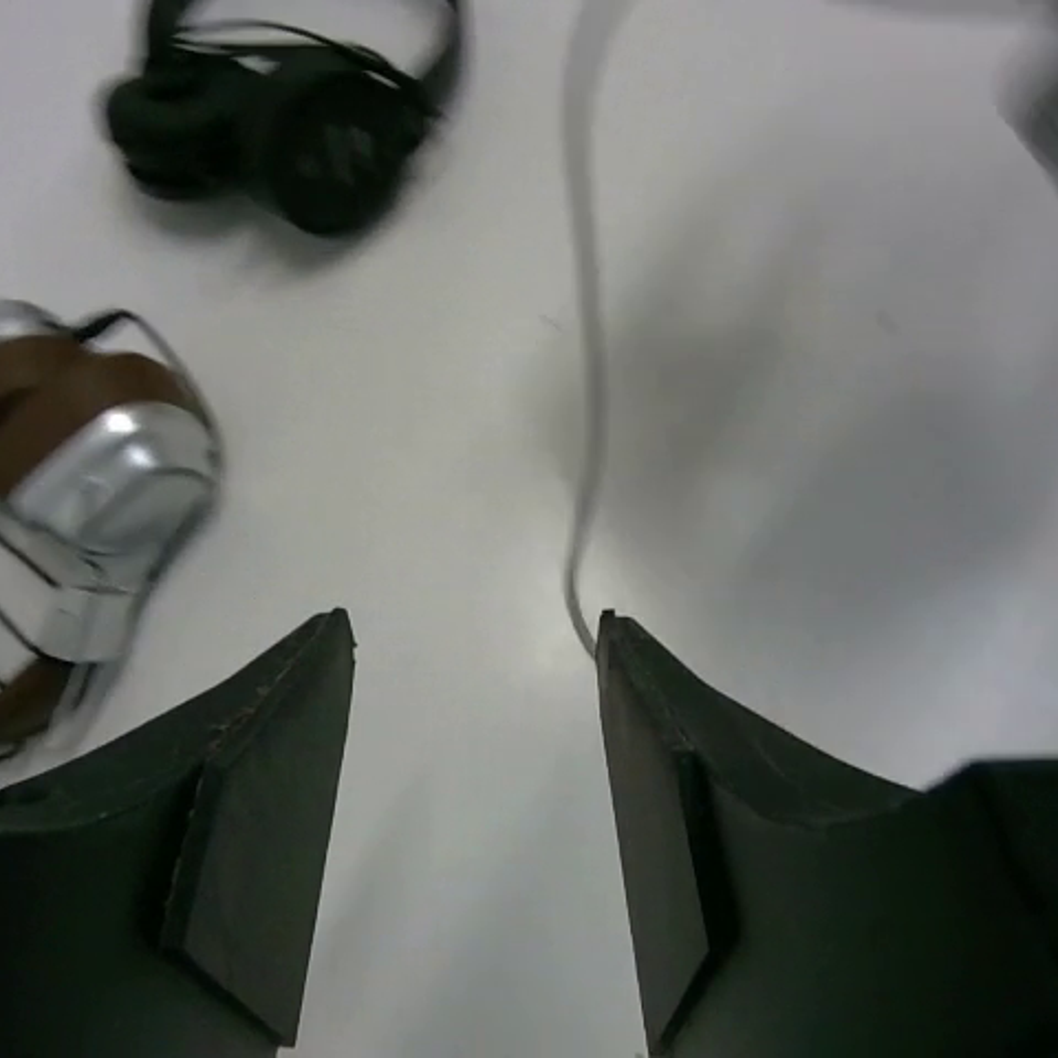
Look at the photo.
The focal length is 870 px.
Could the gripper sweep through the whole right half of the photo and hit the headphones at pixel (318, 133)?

no

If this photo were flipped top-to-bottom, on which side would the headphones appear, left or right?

left

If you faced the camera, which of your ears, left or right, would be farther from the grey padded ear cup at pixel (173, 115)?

left

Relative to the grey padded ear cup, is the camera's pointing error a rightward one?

yes

